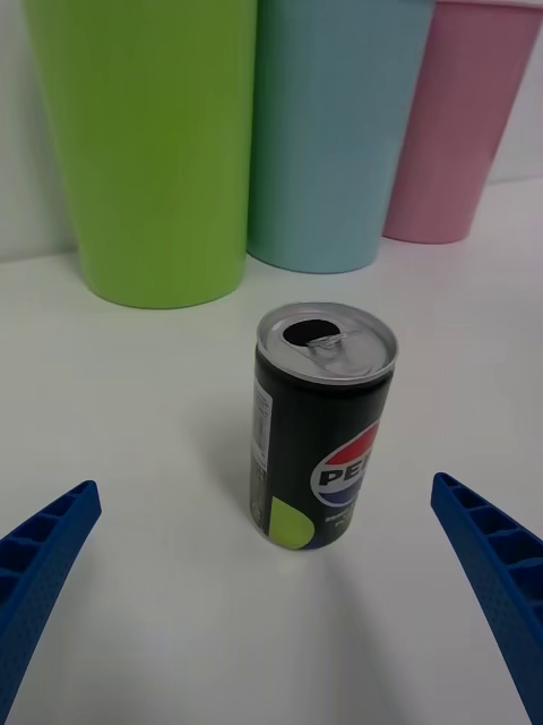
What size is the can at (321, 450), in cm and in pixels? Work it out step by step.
Real span ≈ 10.9 cm
Opposite edges: (317, 547), (328, 304)
Apparent span = √((328 − 317)² + (547 − 304)²) = 243 px
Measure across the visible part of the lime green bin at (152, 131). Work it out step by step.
Real span ≈ 14.2 cm
Opposite edges: (58, 154), (249, 154)
Apparent span = 249 − 58 = 191 px
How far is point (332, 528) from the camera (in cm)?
19.7
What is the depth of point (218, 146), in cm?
32.0
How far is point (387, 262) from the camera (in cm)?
48.1
